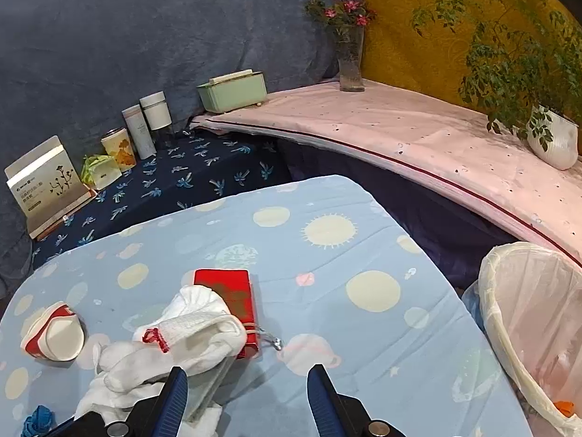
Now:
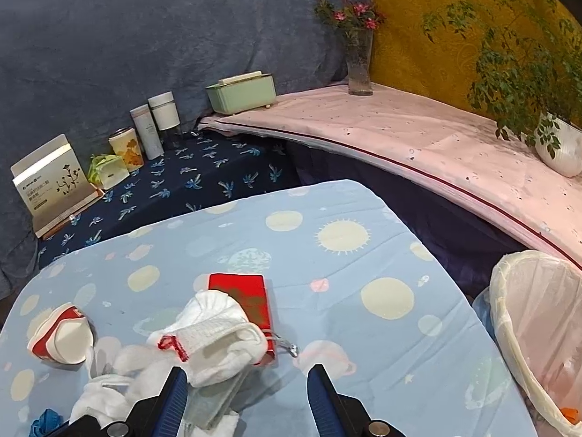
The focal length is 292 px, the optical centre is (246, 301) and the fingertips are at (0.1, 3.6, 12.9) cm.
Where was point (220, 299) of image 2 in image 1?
[204, 294]
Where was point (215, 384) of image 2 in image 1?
[196, 375]
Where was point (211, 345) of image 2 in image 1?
[192, 337]
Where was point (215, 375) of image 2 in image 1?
[195, 366]
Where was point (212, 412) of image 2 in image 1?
[195, 404]
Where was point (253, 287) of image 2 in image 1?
[238, 282]
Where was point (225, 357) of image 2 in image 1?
[206, 349]
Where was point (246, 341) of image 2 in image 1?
[226, 333]
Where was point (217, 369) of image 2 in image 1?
[197, 360]
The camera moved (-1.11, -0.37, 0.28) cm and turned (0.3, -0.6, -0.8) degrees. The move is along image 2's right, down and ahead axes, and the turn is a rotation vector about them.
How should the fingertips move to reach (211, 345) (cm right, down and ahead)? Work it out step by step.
Same point in image 1: (192, 337)
Lens distortion: small
Corrected for the turn = (192, 337) rotated by (-0.3, 0.6, 0.8) degrees = (195, 338)
Parallax in x = 195 − 211 = -16 px
Pixels from centre = 195 − 246 = -51 px
Depth = (focal length × move right − pixels from centre × move ahead) / parallax = (292 × (-1.11) − (-51) × 0.28) / (-16) = (-324.12 − (-14.28)) / (-16) = -309.84 / (-16) = 19.4 cm
Right of the camera = (x − centre x) × depth / focal length = (211 − 246) × 19.4 / 292 = -2.3 cm
Down from the camera = (y − centre y) × depth / focal length = (345 − 301) × 19.4 / 292 = 2.9 cm
From the fingertips = (right, down, depth) − fingertips = (-2.3, 2.9, 19.4) − (0.1, 3.6, 12.9) = (-2.4, -0.7, 6.5) cm
If I closed now, would that point be between the fingertips? no
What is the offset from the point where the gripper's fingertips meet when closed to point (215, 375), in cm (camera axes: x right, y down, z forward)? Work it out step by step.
Same point in image 1: (195, 366)
Lens distortion: small
Corrected for the turn = (195, 366) rotated by (-0.3, 0.6, 0.8) degrees = (197, 367)
Parallax in x = 197 − 215 = -18 px
Pixels from centre = 197 − 246 = -49 px
Depth = (focal length × move right − pixels from centre × move ahead) / parallax = (292 × (-1.11) − (-49) × 0.28) / (-18) = (-324.12 − (-13.72)) / (-18) = -310.4 / (-18) = 17.2 cm
Right of the camera ≈ -1.9 cm
Down from the camera ≈ 4.5 cm
From the fingertips = (right, down, depth) − fingertips = (-1.9, 4.5, 17.2) − (0.1, 3.6, 12.9) = (-2.0, 0.9, 4.3) cm
If I closed now, would that point be between the fingertips? no
